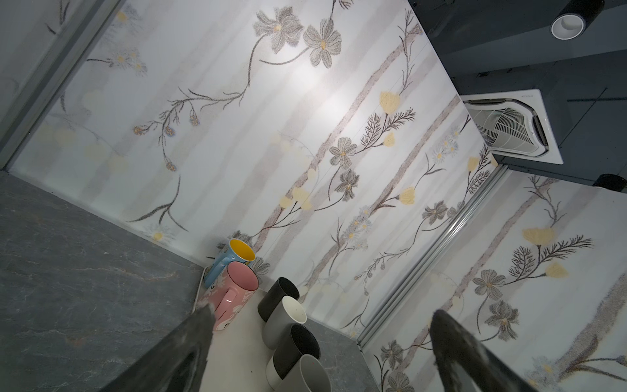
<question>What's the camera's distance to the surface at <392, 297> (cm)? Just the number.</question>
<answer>97.2</answer>
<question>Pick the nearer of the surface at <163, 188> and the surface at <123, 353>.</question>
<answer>surface at <123, 353></answer>
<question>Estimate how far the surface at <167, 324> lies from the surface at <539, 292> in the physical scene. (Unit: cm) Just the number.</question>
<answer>99.2</answer>
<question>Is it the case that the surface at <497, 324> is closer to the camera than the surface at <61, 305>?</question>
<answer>no</answer>
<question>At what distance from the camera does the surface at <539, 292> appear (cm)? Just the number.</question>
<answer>66.4</answer>
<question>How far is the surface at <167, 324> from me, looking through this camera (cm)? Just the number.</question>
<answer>42.1</answer>
